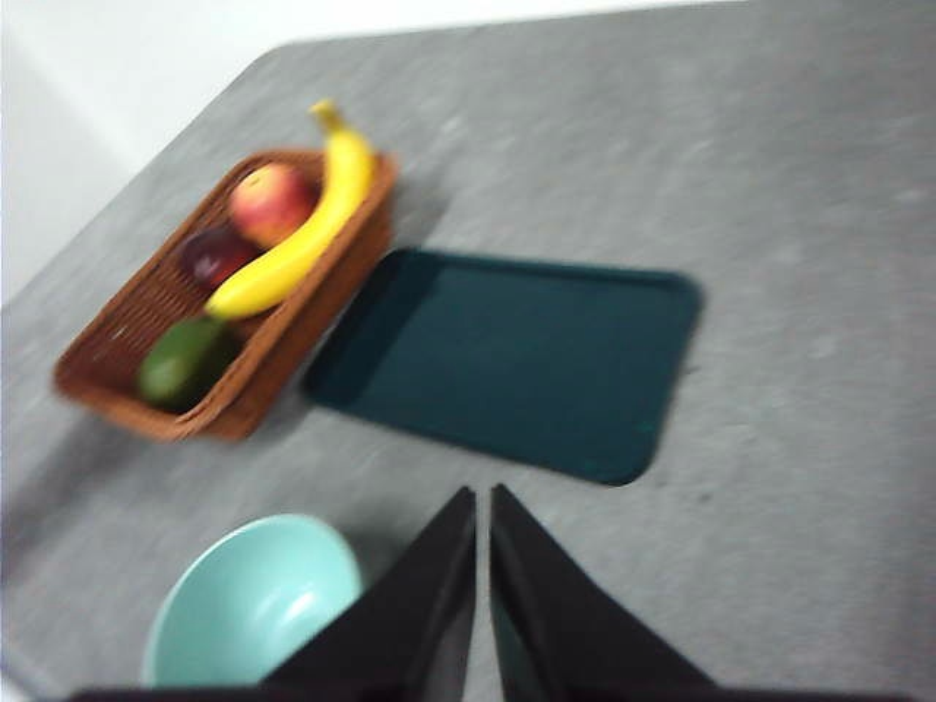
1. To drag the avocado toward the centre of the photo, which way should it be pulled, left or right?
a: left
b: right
b
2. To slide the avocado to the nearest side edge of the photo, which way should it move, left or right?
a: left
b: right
a
